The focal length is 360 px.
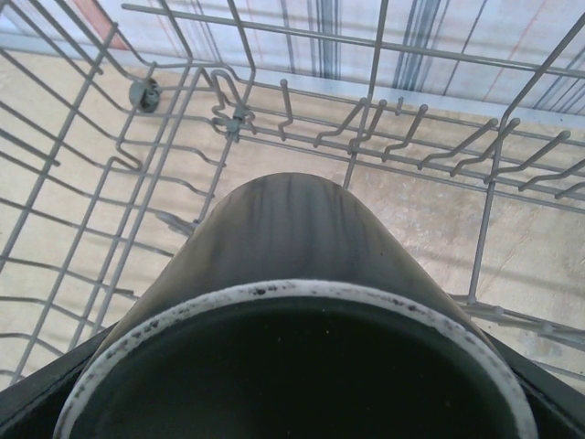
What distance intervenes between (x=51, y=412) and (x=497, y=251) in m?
0.32

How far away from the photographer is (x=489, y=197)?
289 mm

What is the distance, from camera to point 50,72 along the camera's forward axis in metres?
0.42

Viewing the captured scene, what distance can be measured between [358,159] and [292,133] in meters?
0.07

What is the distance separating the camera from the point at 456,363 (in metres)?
0.06

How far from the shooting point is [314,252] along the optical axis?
6.4 cm

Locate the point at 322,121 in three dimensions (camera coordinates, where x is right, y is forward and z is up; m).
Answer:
(0.031, 0.348, 0.093)

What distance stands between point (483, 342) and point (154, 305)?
0.06 m

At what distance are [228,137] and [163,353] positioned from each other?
0.922ft

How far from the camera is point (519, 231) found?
301 mm

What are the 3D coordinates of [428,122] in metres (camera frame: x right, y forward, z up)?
(0.131, 0.340, 0.090)

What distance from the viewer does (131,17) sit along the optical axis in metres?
0.38

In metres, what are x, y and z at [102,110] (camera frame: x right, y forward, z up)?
(-0.206, 0.394, 0.118)

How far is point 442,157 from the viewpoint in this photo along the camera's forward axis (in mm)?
318

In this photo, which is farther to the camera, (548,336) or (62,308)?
(62,308)

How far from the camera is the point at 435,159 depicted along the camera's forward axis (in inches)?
12.92

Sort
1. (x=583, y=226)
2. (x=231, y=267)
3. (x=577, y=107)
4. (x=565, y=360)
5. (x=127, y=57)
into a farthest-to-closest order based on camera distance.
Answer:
1. (x=127, y=57)
2. (x=577, y=107)
3. (x=583, y=226)
4. (x=565, y=360)
5. (x=231, y=267)

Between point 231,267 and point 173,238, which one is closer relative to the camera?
point 231,267

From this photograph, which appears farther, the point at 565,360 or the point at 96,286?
the point at 96,286

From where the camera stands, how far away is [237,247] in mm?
70

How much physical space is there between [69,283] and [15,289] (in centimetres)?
5.6

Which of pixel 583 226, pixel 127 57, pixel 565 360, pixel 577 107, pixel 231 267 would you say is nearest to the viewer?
pixel 231 267

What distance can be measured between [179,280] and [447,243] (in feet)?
0.94
